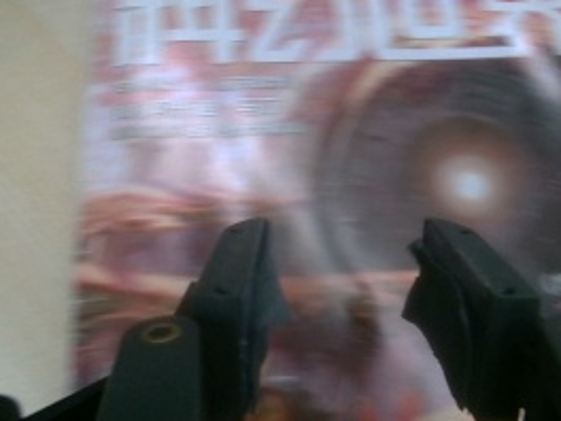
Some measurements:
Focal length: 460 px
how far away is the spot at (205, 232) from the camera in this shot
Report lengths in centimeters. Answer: 13.9 centimeters
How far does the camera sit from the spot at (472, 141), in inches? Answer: 6.0 inches
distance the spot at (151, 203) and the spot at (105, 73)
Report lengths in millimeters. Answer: 53 millimeters
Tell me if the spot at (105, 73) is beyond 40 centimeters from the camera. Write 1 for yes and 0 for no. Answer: 0
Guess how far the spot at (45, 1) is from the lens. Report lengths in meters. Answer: 0.175 meters
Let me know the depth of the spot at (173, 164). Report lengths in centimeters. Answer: 14.6 centimeters
